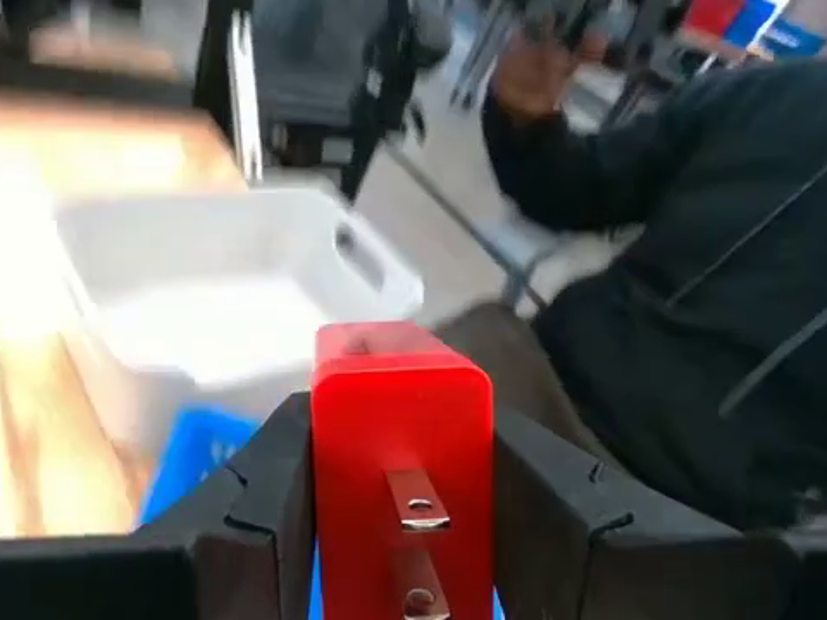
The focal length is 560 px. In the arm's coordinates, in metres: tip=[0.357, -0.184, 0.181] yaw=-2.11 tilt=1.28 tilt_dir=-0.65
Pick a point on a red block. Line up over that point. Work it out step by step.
Red block: at (402, 431)
Where the gripper would land: (388, 413)
Gap right in the image ≈ -0.006 m (measured in the arm's xy plane; from this camera angle, the point appears right of the landing spot)
Gap up in the image ≈ -0.020 m
Image right, in the arm's axes = (cos(yaw), sin(yaw)) = (cos(-2.11), sin(-2.11)) = (-0.513, -0.858)
Image up, in the arm's axes = (-sin(yaw), cos(yaw)) = (0.858, -0.513)
Move = gap right · image right + gap up · image up = -0.006 · (-0.513, -0.858) + (-0.020) · (0.858, -0.513) = (-0.014, 0.015) m
Goal = tip + move = (0.357, -0.184) + (-0.014, 0.015) = (0.343, -0.169) m
Distance to move = √((-0.014)² + 0.015²) = 0.021 m
Lined up before the move (within 0.02 m)? 0.021 ≥ 0.02, so no
